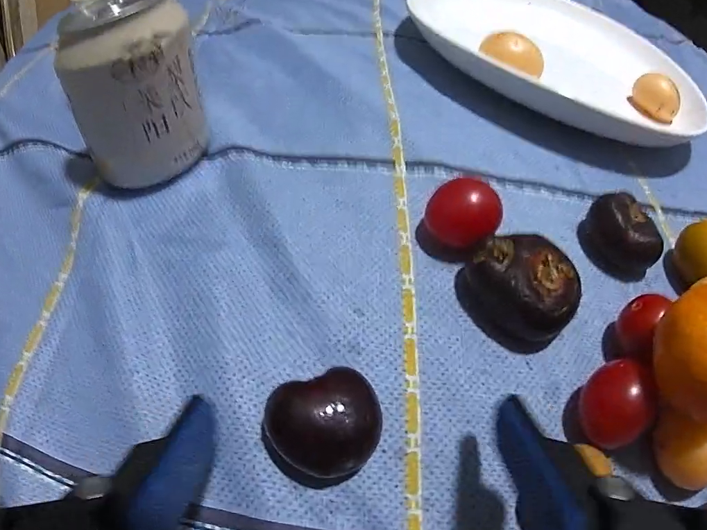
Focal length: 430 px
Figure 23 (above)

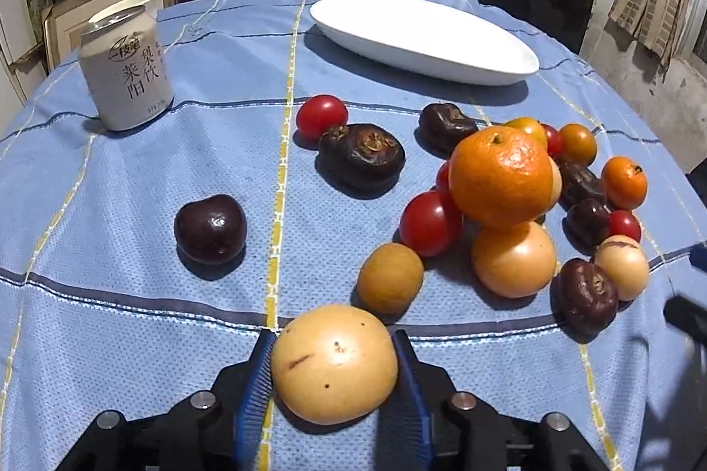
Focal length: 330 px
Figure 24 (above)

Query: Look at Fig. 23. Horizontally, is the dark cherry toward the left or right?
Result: right
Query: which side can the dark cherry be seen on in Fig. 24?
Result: left
